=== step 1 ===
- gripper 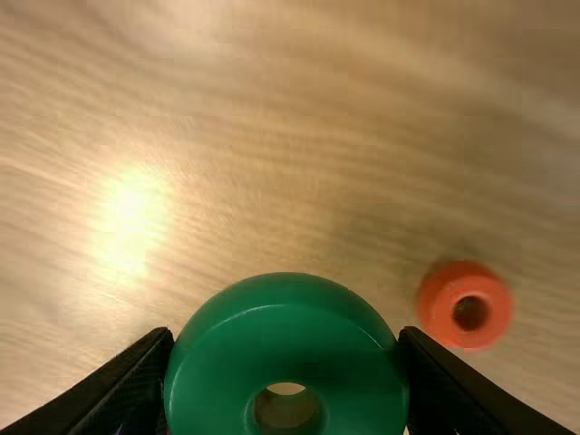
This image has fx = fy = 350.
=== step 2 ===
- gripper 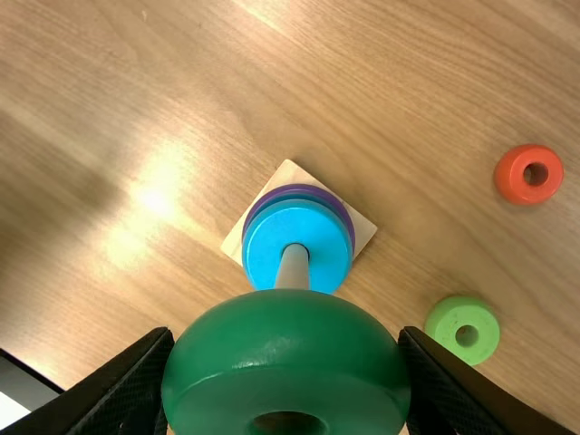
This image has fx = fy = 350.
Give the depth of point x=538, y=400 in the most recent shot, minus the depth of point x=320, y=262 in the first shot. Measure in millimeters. 103 mm
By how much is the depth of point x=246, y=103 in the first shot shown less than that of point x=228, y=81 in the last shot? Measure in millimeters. 97 mm
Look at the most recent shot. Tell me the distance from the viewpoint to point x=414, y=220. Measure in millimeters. around 271 mm
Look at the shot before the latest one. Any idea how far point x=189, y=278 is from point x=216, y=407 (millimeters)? around 112 mm
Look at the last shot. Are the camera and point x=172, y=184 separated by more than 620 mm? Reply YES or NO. NO
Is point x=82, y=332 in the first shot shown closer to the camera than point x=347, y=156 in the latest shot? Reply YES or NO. YES
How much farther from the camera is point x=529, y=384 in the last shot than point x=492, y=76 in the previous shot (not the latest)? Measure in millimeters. 117 mm
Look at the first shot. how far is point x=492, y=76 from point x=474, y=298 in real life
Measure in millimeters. around 105 mm
